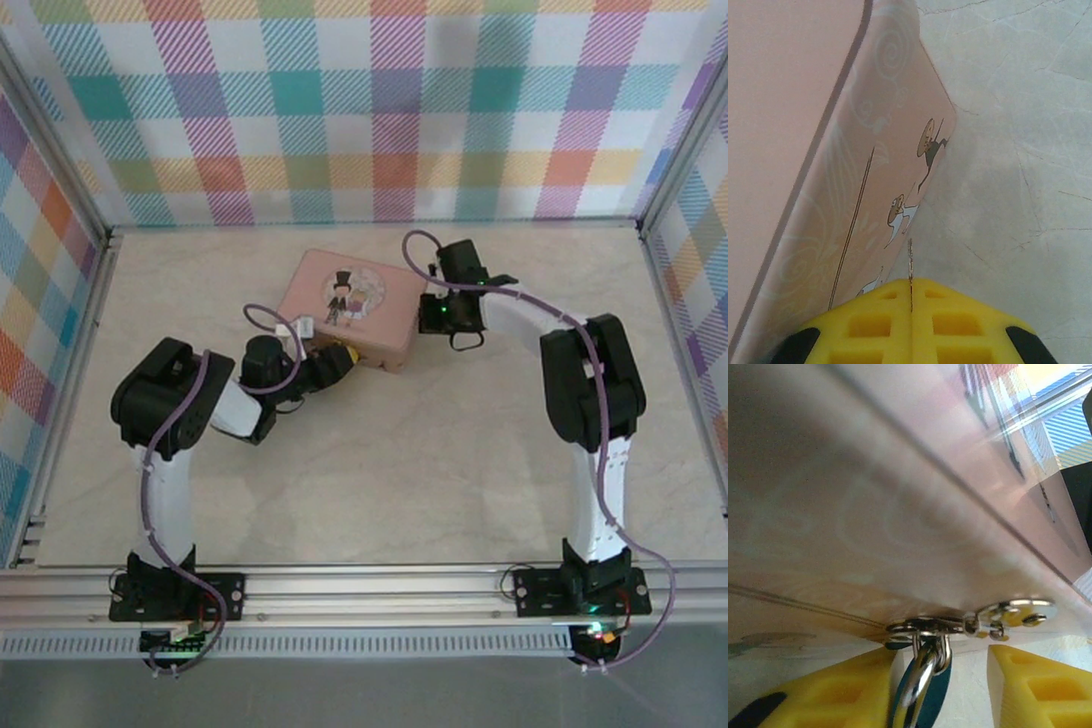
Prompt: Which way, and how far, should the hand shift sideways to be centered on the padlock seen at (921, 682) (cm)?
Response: Left 0.6 cm.

